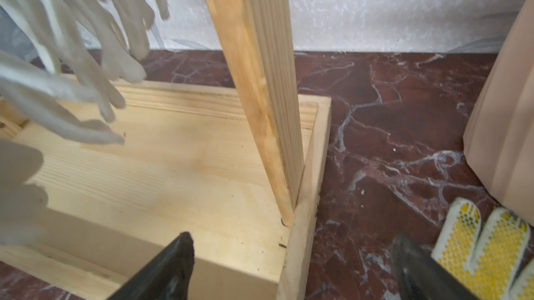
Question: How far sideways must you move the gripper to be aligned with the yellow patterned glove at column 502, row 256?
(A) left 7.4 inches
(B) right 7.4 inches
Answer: B

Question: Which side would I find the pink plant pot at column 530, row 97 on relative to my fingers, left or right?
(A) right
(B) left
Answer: A

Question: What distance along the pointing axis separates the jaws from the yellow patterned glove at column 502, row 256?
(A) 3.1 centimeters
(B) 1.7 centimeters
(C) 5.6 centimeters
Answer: C

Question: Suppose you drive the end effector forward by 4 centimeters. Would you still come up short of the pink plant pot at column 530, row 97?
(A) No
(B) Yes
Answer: B

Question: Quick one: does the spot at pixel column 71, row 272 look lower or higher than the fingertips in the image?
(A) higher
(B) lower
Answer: B

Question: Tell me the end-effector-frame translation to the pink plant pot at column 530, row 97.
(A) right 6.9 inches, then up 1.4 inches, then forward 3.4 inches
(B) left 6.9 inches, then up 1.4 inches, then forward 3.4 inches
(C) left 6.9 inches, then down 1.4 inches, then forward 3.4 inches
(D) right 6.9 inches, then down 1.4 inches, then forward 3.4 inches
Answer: A

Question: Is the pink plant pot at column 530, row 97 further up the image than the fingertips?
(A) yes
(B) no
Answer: A

